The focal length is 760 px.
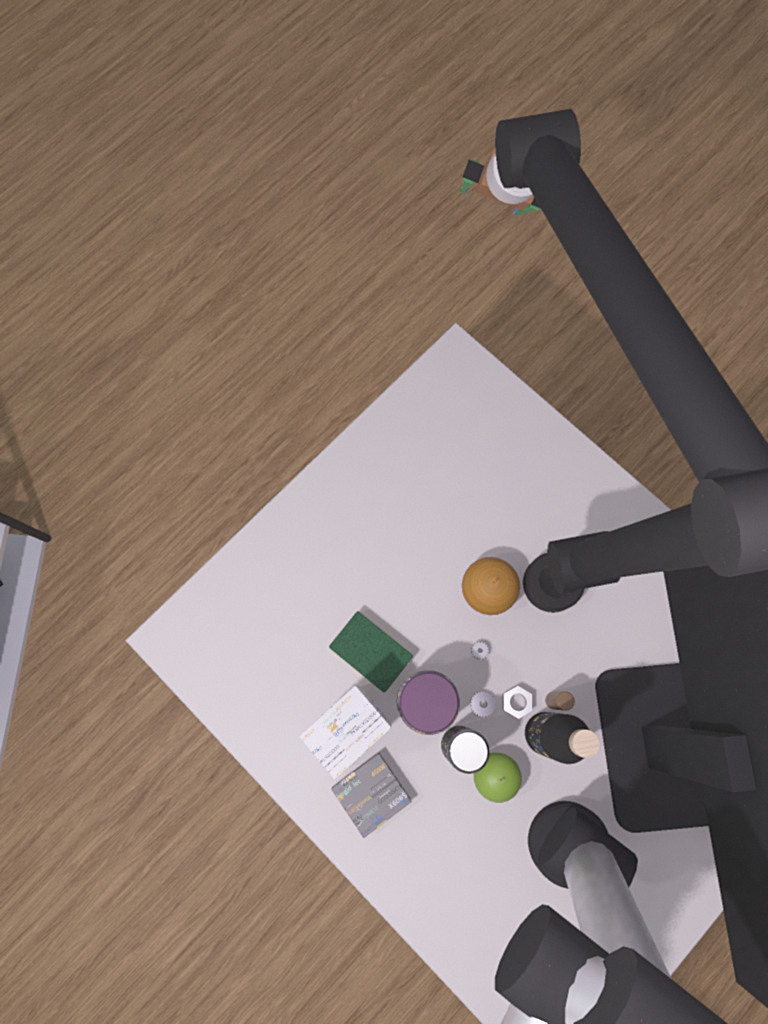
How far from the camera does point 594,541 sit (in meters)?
0.82

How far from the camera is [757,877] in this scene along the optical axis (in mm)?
816

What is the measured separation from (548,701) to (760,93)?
6.130 feet

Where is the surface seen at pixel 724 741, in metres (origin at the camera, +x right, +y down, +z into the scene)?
(0.360, 0.243, 0.809)

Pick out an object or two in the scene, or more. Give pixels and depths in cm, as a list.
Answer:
- gear (488, 707): 108.1 cm
- can (465, 749): 94.9 cm

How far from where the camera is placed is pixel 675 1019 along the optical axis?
55.1 cm

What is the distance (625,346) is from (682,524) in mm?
147

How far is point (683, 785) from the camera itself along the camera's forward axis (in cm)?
105.4

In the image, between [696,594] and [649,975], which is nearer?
[649,975]

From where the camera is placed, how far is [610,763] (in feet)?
3.48

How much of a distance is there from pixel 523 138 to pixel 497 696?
2.358 ft

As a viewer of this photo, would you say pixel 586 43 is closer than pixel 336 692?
No

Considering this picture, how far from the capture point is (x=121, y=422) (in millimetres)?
1849

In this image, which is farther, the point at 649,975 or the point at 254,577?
the point at 254,577

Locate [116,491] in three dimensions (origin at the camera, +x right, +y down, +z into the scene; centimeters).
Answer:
(-63.3, -4.9, 180.9)

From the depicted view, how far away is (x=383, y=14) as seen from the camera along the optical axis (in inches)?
83.48

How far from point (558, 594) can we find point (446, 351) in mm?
428

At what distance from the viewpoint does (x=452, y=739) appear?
95.4 centimetres
